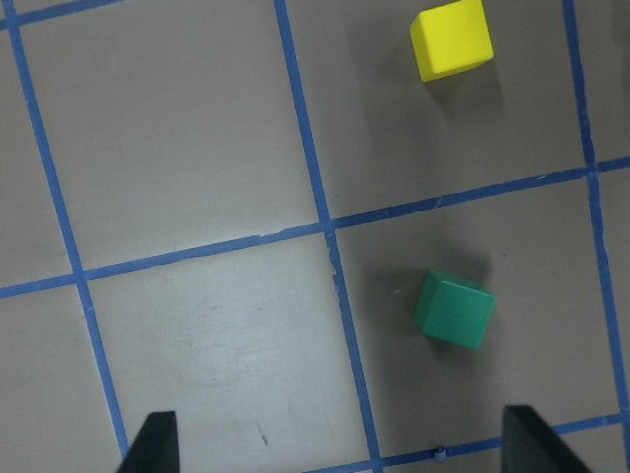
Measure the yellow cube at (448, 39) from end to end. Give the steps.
Real span ≈ 6.0 cm
Opposite edges: (414, 49), (487, 28)
Apparent span = √((487 − 414)² + (49 − 28)²) = 76 px
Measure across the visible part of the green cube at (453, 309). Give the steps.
Real span ≈ 6.1 cm
Opposite edges: (419, 299), (488, 320)
Apparent span = √((488 − 419)² + (320 − 299)²) = 72 px
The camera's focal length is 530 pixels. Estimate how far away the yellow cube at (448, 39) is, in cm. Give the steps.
Depth = focal length × real span / apparent span = 530 × 6.0 / 76 = 41.8 cm
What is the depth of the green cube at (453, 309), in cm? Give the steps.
Depth = focal length × real span / apparent span = 530 × 6.1 / 72 = 44.9 cm
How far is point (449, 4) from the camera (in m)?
0.417
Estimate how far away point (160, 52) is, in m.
0.475
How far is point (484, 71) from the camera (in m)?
0.468
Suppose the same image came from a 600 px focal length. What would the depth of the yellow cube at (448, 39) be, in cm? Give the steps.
Depth = focal length × real span / apparent span = 600 × 6.0 / 76 = 47.4 cm
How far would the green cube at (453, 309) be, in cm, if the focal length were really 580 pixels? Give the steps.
Depth = focal length × real span / apparent span = 580 × 6.1 / 72 = 49.1 cm
